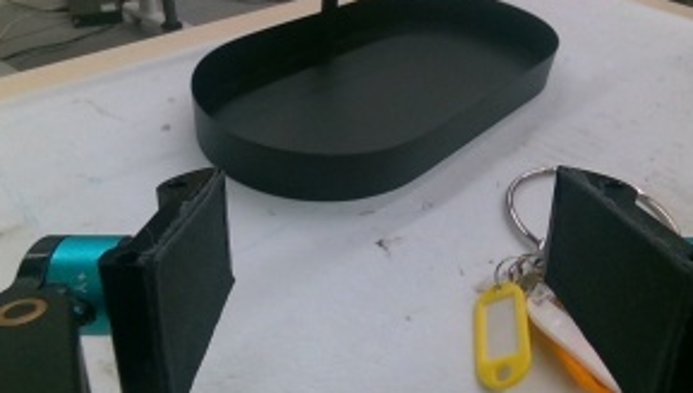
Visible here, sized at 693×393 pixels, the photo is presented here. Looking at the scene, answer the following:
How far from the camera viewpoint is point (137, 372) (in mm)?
76

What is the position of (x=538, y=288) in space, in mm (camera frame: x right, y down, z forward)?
(80, 39, 218)

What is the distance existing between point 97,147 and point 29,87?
0.092m

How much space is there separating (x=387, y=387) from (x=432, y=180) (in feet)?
0.430

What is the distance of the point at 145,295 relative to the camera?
2.84 inches

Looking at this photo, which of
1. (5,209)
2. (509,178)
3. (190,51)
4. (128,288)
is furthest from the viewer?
(190,51)

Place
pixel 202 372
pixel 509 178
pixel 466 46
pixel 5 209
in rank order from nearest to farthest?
pixel 202 372 < pixel 5 209 < pixel 509 178 < pixel 466 46

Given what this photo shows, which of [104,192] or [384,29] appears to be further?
[384,29]

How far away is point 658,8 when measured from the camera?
588 mm

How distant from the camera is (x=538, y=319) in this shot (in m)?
0.200

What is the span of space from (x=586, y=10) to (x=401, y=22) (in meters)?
0.218

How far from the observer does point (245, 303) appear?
213 millimetres

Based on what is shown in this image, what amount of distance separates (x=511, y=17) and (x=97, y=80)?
326 mm

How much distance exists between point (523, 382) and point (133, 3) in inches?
84.90

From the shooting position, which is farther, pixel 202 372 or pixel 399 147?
pixel 399 147

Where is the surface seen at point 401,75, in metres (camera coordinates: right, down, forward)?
(0.041, -0.090, 0.386)

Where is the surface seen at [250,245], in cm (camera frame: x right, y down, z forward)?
(-4.4, 2.3, 24.0)

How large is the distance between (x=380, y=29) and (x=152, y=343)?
15.94 inches

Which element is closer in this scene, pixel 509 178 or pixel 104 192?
pixel 104 192

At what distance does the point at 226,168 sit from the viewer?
27.5cm

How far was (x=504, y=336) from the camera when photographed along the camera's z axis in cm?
20.0

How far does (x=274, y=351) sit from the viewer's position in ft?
0.645

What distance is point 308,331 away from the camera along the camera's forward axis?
0.670ft
